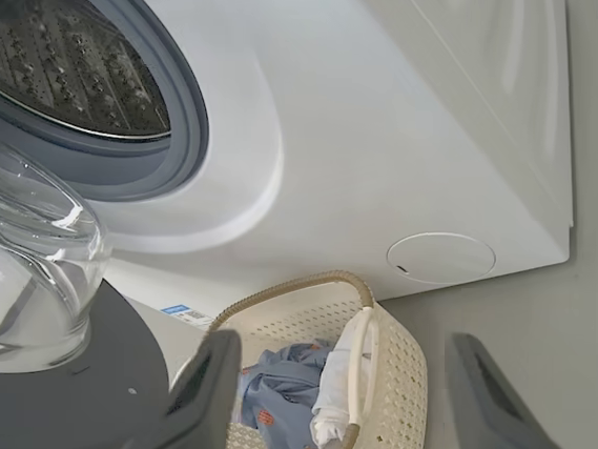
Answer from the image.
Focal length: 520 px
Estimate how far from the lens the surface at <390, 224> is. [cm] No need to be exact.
47 cm.
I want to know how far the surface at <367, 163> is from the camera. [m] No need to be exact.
0.40 m.
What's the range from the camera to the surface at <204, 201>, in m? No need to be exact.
0.53 m.
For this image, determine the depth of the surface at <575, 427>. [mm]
401 mm.
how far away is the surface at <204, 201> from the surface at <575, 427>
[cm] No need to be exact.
39 cm.
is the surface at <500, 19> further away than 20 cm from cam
Yep.
